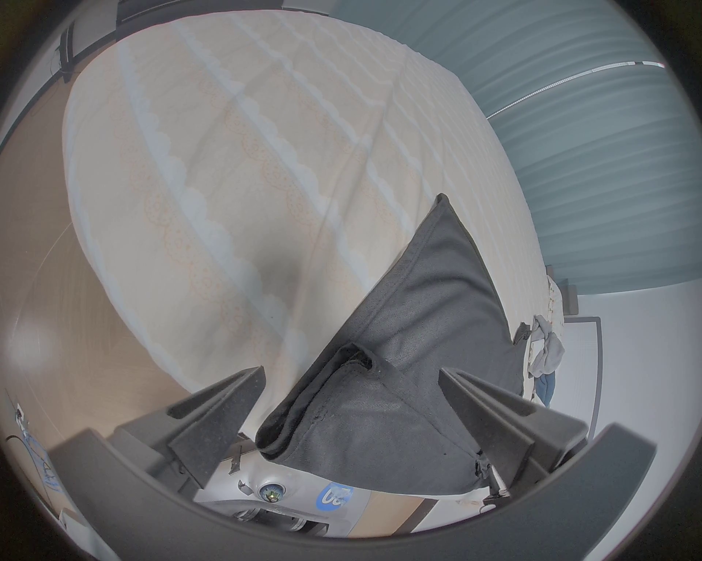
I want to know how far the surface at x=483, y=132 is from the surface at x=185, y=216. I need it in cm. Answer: That's roughly 93.2cm.
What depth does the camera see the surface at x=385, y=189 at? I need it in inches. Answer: Approximately 6.9in.
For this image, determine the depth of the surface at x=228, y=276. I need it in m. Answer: Around 0.101m.
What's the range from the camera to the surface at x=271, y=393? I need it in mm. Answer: I'd estimate 107mm.
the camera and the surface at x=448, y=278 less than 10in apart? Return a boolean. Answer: True
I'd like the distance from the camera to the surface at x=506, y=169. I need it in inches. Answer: That's 23.6in.
